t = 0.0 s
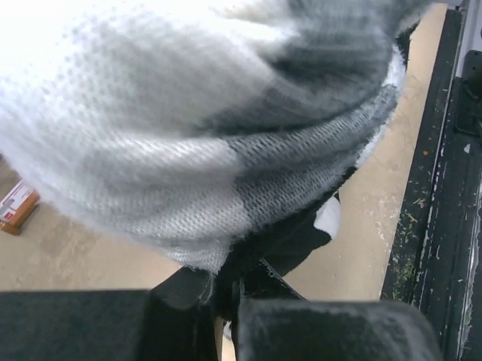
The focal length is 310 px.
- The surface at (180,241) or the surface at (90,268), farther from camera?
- The surface at (90,268).
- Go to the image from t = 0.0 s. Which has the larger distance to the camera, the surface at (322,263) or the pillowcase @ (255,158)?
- The surface at (322,263).
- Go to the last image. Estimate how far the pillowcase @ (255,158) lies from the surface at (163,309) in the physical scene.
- 38 millimeters.
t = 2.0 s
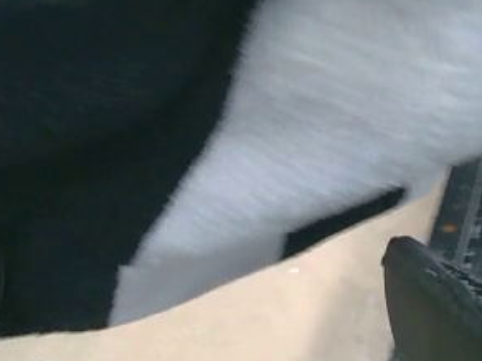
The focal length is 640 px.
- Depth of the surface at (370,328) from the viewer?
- 533 millimeters.
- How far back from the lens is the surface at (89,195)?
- 116 millimeters.
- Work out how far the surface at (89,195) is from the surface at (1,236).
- 22 millimeters.
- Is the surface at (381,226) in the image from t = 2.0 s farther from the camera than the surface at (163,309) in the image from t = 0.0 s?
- Yep.
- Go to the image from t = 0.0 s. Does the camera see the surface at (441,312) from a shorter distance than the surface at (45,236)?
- Yep.
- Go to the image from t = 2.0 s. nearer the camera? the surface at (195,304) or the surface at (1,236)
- The surface at (1,236).
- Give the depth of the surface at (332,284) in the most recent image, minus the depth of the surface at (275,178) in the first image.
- 473 millimeters.
